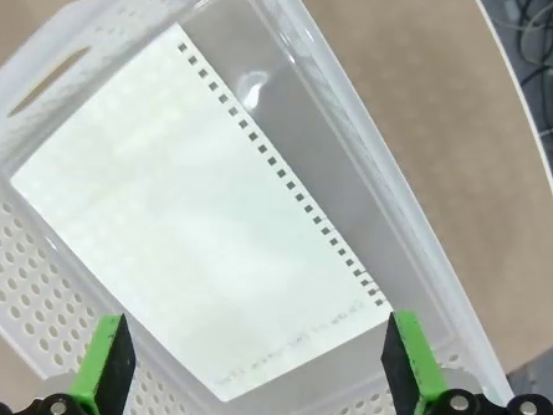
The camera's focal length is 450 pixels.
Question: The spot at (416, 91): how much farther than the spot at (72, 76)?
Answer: Roughly 3.5cm.

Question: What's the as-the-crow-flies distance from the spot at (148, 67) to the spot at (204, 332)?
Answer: 16.6cm or so.

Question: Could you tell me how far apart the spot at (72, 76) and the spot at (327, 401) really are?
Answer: I'd say 26.4cm.

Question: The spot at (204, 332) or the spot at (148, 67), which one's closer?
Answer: The closer one is the spot at (148, 67).

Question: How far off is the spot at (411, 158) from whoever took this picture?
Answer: Somewhere near 24.1cm.

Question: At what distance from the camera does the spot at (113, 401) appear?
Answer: The depth is 10.7cm.

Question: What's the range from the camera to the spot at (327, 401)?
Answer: Looks like 30.1cm.

